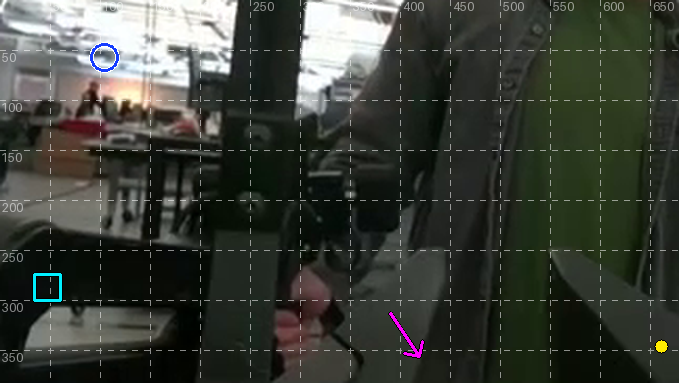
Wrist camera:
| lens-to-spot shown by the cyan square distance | 32cm |
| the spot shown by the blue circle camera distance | 536cm |
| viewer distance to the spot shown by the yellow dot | 7cm |
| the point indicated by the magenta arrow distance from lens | 7cm |
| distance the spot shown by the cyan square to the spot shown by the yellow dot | 30cm |
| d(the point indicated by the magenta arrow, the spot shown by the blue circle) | 566cm |
